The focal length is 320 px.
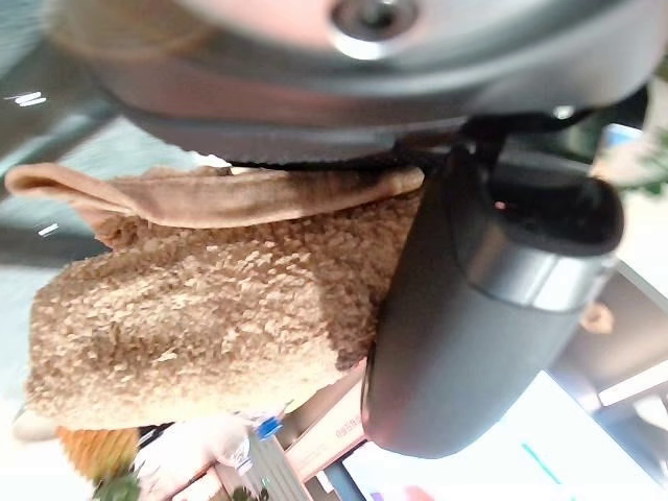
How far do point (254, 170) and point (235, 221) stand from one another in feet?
0.049

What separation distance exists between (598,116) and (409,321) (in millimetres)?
52

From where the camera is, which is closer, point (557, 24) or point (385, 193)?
point (557, 24)

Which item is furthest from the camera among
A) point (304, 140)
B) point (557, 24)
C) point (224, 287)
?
point (224, 287)

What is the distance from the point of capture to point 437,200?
0.213 feet

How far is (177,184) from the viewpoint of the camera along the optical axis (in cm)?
8.8

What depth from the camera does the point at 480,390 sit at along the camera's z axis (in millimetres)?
68

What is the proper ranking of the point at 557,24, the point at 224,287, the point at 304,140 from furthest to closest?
1. the point at 224,287
2. the point at 304,140
3. the point at 557,24

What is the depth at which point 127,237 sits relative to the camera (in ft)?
0.319

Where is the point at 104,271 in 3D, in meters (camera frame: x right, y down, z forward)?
(-0.075, 0.002, 0.096)

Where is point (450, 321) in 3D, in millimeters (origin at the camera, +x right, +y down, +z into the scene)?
(21, 12, 65)

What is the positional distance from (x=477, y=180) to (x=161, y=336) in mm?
89

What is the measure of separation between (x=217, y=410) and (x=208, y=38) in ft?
0.296

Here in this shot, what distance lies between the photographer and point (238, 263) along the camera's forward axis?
87 millimetres

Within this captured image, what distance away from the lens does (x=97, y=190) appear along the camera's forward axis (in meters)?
0.094

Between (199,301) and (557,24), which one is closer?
(557,24)

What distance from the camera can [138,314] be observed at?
0.292ft

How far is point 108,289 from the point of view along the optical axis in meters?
0.093

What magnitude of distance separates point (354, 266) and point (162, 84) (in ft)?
0.180

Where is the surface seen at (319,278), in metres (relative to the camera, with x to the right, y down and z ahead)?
(-0.008, 0.004, 0.084)

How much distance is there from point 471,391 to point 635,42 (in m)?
0.065

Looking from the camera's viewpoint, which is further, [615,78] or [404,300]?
[404,300]

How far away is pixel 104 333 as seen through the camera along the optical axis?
0.090 meters
